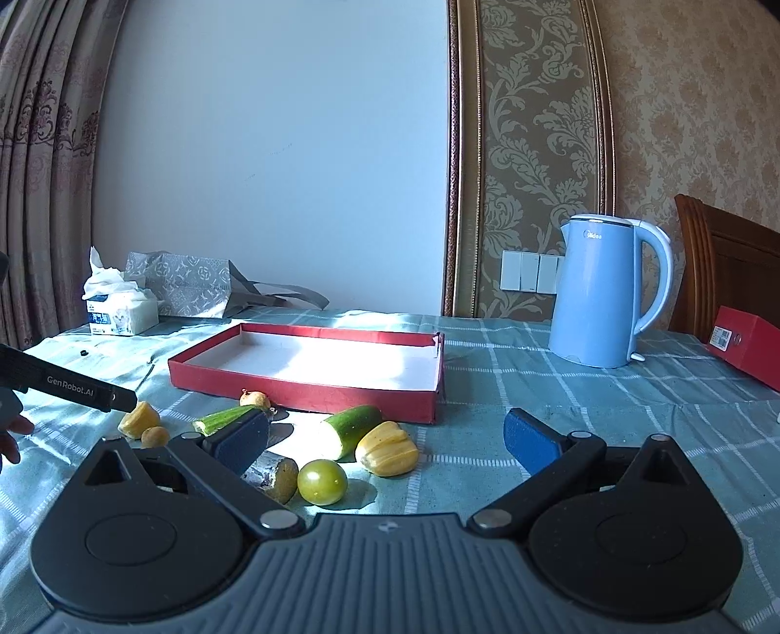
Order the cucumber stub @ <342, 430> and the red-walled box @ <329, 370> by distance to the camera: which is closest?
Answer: cucumber stub
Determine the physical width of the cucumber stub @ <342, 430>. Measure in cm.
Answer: 3.0
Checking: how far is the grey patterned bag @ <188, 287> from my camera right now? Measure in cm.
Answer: 65.6
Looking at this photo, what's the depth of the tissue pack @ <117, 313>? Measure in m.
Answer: 0.539
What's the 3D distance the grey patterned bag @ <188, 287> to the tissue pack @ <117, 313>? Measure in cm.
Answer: 16.1
